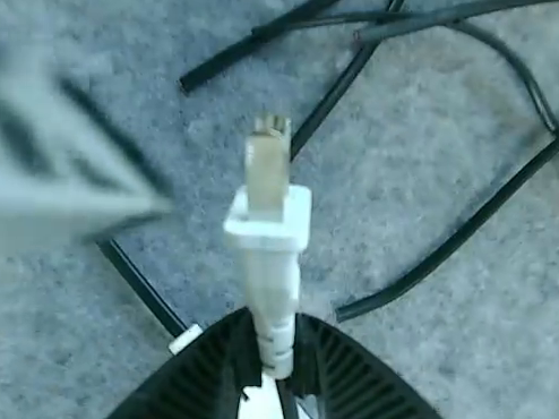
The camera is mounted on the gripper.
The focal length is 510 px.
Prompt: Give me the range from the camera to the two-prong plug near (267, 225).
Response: 3.3 inches

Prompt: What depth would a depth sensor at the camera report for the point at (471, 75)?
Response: 8.2 inches

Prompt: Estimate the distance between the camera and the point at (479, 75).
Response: 8.2 inches

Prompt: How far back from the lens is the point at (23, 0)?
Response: 8.2 inches

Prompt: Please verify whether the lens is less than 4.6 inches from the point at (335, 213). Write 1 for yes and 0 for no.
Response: 0

